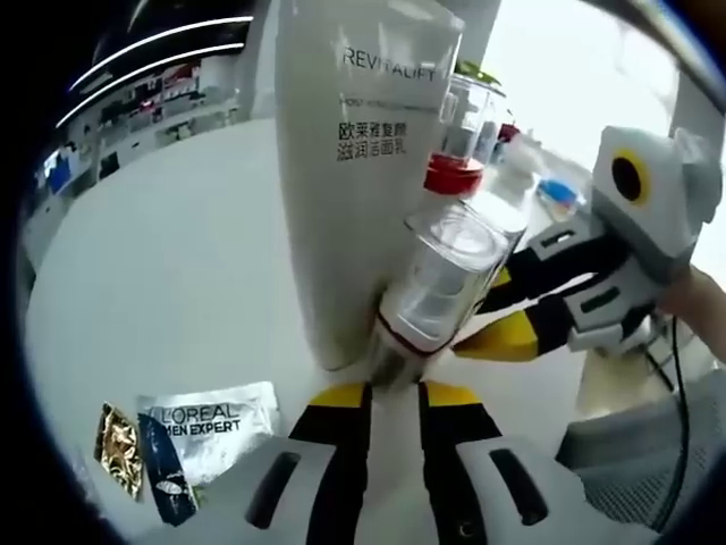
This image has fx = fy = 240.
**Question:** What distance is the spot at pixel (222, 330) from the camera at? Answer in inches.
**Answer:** Approximately 5.8 inches.

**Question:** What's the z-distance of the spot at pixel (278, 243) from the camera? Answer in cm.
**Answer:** Estimated at 22.3 centimetres.

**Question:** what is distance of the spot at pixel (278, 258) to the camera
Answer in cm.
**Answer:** Looks like 20.9 centimetres.

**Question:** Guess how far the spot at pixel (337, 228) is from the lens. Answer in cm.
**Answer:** The camera is 6.0 centimetres from the spot at pixel (337, 228).

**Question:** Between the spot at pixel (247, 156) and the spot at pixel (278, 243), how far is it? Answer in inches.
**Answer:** Roughly 13.1 inches in a straight line.

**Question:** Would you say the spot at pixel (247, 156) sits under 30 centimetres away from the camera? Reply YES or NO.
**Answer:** NO

